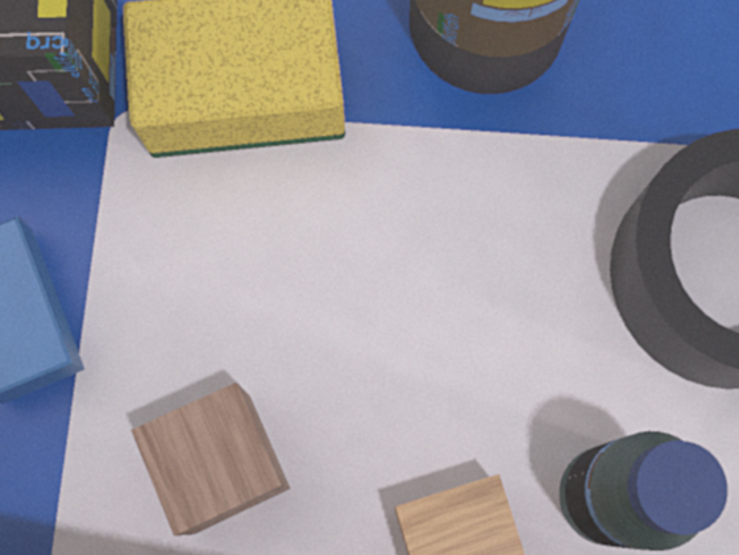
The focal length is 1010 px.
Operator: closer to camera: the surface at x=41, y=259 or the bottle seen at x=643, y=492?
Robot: the bottle seen at x=643, y=492
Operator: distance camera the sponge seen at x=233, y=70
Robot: 17.1 inches
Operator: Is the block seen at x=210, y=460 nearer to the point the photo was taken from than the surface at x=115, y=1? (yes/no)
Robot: yes
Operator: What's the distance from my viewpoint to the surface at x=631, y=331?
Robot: 17.4 inches
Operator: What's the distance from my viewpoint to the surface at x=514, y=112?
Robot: 18.6 inches
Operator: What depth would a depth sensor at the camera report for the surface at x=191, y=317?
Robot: 17.7 inches
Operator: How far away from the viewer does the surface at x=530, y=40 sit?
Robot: 16.7 inches
